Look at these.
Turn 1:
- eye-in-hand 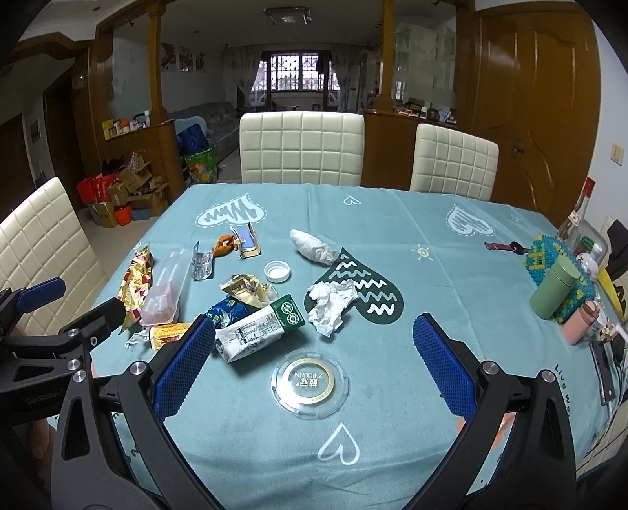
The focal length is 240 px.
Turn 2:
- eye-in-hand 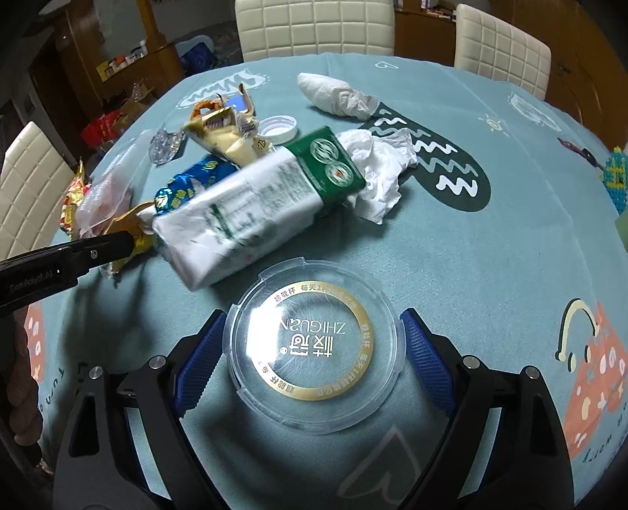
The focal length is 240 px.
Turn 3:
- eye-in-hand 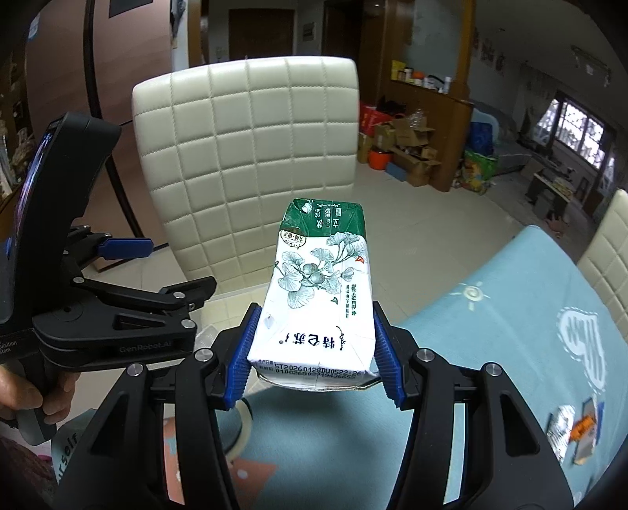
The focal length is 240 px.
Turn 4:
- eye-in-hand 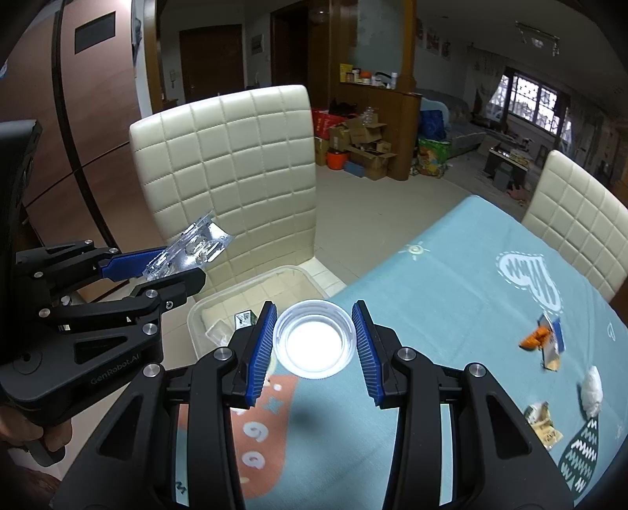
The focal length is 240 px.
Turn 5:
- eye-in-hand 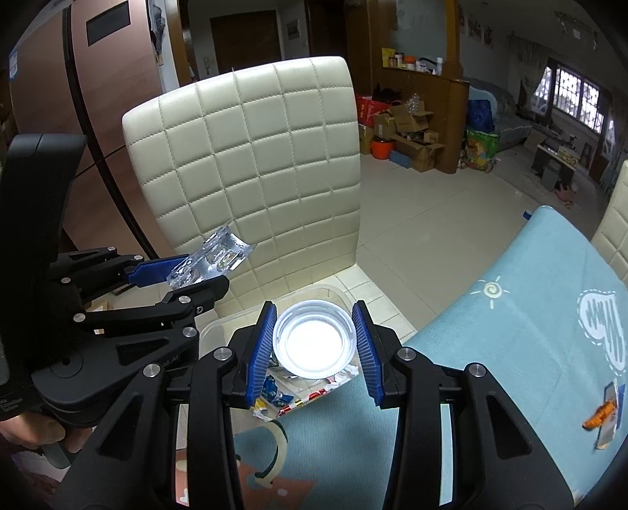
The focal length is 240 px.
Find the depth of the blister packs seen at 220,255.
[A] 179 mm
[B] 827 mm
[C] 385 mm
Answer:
A
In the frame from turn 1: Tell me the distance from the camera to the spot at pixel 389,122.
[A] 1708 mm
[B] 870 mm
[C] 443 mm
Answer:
A
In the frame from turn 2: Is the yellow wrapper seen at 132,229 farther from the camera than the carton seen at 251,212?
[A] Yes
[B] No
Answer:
A
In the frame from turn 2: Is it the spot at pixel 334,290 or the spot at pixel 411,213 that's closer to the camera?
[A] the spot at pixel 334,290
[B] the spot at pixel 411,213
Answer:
A
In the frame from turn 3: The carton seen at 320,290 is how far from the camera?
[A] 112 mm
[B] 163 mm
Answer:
A
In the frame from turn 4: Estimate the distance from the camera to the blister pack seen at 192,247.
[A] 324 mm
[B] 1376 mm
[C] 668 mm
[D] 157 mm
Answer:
D
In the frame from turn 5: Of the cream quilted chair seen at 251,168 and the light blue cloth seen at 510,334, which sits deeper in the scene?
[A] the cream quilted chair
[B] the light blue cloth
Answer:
A
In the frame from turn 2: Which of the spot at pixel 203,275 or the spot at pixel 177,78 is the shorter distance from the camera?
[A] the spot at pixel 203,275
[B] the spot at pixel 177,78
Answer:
A
